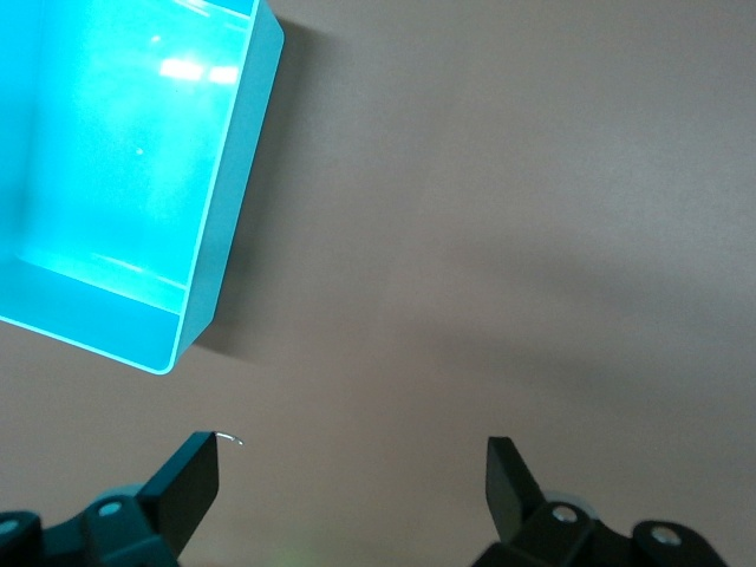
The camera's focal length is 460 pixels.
[INFO] required lateral move for the turquoise bin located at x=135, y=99: Left.
[INFO] EE-frame vertical error the turquoise bin: Up 21.9cm.
[INFO] forward gap from the jaw tips along the tool axis to the turquoise bin: 29.2cm.
